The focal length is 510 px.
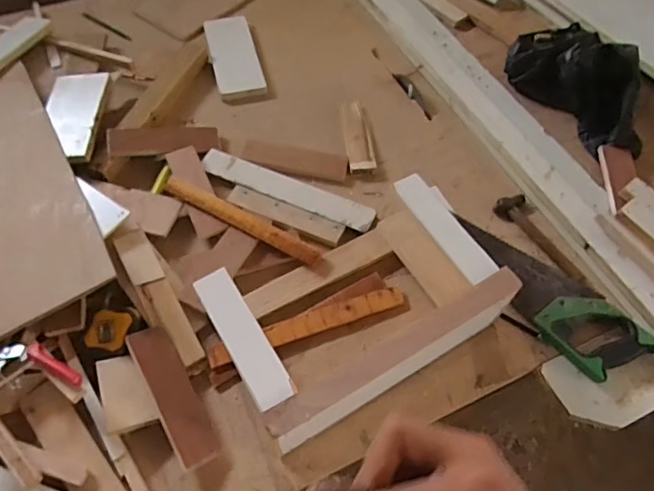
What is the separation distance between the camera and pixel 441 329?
0.632m

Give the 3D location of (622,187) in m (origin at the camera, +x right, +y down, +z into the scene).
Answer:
(0.504, -0.099, 0.865)

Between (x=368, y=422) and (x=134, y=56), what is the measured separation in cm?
88.1

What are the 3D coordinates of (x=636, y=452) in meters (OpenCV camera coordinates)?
(0.853, 0.571, 1.395)

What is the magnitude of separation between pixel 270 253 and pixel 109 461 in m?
0.358

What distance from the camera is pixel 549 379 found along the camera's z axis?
0.716 m

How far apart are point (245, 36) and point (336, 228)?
0.552 metres

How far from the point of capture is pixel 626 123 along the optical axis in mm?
926

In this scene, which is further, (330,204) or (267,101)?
(267,101)

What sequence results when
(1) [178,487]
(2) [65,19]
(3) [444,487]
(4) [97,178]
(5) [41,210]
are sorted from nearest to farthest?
1. (3) [444,487]
2. (1) [178,487]
3. (5) [41,210]
4. (4) [97,178]
5. (2) [65,19]

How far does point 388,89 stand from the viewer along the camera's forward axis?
3.443 feet

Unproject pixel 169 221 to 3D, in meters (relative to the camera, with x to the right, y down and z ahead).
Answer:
(-0.260, -0.040, 0.835)

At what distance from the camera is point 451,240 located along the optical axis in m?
0.695

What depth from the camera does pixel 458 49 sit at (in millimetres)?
1103

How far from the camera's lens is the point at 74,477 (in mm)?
619

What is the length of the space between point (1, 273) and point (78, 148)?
0.840ft

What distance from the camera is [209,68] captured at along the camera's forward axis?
1060mm

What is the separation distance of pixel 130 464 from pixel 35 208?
16.11 inches

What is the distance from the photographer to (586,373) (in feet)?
2.334

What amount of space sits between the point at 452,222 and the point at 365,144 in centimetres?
31.0

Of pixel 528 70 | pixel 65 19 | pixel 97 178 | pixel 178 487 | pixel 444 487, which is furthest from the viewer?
pixel 65 19

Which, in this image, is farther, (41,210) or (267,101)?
(267,101)

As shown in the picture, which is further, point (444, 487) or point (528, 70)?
point (528, 70)
